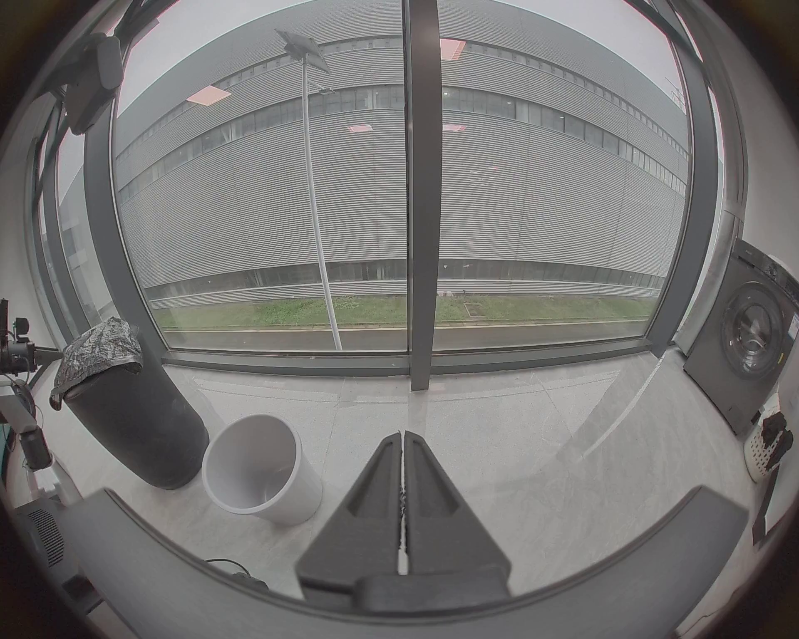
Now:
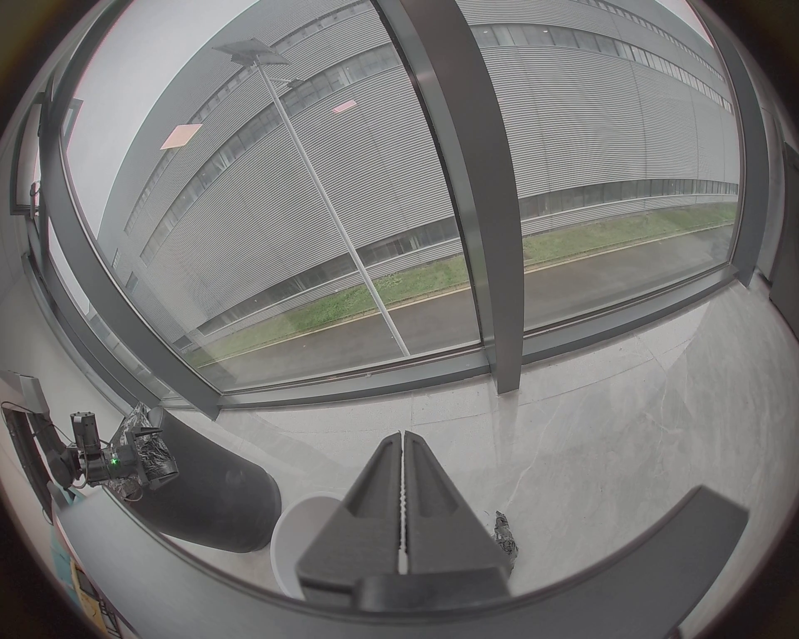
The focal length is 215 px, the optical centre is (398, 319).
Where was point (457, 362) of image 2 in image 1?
[384, 362]
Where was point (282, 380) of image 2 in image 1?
[233, 347]
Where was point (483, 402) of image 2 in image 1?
[399, 394]
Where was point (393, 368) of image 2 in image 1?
[330, 356]
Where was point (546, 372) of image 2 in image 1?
[452, 382]
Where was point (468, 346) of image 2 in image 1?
[396, 352]
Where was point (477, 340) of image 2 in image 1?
[404, 349]
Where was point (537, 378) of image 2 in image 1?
[444, 385]
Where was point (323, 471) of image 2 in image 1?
hidden
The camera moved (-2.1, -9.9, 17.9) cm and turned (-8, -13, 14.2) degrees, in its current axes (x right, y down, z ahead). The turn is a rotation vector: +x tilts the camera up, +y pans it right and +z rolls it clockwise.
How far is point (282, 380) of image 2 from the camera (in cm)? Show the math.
Same point in image 1: (233, 347)
Lens distortion: too large to triangulate
Depth by eye ~ 84.7 cm
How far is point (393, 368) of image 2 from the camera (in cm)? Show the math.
Same point in image 1: (330, 356)
Lens distortion: small
With the camera's turn undone = (330, 356) rotated by (8, 13, -14.2) degrees = (388, 334)
Shift in y = 334 - 368 = -34 px
Pixels from centre = 334 - 319 = 15 px
Depth = (focal length * move down - pixels from centre * move ahead) / shift = (215 * (-9.9) - 15 * 17.9) / (-34) = (-2128.5 - 268.5) / (-34) = -2397 / (-34) = 70.5 cm
